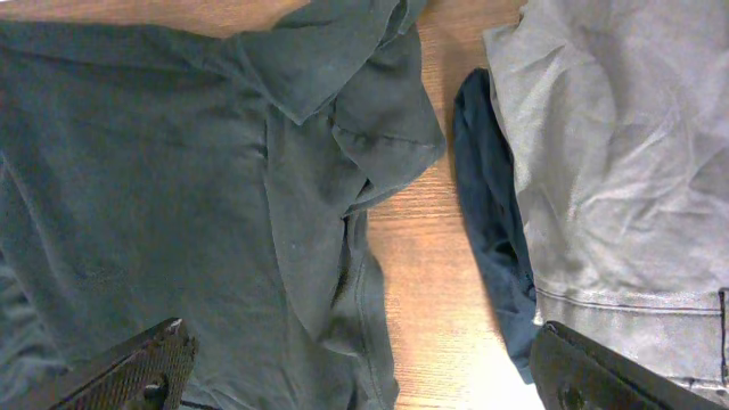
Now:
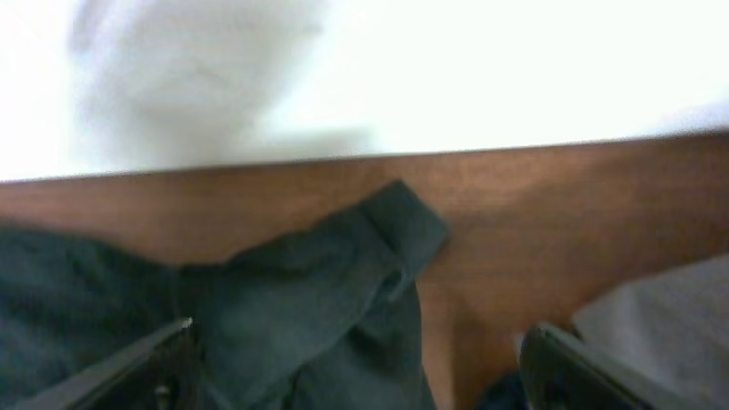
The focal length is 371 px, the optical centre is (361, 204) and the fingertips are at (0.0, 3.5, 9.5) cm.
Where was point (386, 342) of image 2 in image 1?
[395, 65]
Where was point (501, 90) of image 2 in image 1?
out of view
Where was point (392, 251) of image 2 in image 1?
out of view
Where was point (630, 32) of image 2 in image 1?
out of view
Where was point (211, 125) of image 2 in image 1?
out of view
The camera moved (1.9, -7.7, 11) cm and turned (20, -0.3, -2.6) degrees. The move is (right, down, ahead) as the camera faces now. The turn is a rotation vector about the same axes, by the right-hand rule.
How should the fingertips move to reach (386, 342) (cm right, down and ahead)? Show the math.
Match in image 1: (395, 65)
Lens distortion: small
With the camera's turn undone = (395, 65) rotated by (-20, 0.3, 2.6) degrees = (398, 202)
Parallax in y = 202 - 342 = -140 px
Pixels from centre = 202 - 204 = -2 px
Depth = (focal length * move down - pixels from centre * move ahead) / parallax = (371 * (-7.7) - (-2) * 11) / (-140) = (-2856.7 - (-22)) / (-140) = -2834.7 / (-140) = 20.2 cm
Right of the camera = (x - centre x) * depth / focal length = (386 - 361) * 20.2 / 371 = 1.4 cm
Down from the camera = (y - centre y) * depth / focal length = (342 - 204) * 20.2 / 371 = 7.5 cm
Offset = (right, down, depth) - fingertips = (1.4, 7.5, 20.2) - (0.0, 3.5, 9.5) = (1.4, 4.0, 10.7) cm
If I closed now, would that point be between the fingertips? no
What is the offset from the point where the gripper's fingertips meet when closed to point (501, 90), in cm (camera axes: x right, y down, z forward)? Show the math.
Match in image 1: out of view, so can't triangulate
Depth by eye ≈ 17.5 cm
Right of the camera = (x - centre x) * depth / focal length = (501 - 361) * 17.5 / 371 = 6.6 cm
Down from the camera = (y - centre y) * depth / focal length = (90 - 204) * 17.5 / 371 = -5.4 cm
Offset = (right, down, depth) - fingertips = (6.6, -5.4, 17.5) - (0.0, 3.5, 9.5) = (6.6, -8.9, 8.0) cm
If I closed now, would that point be between the fingertips? no
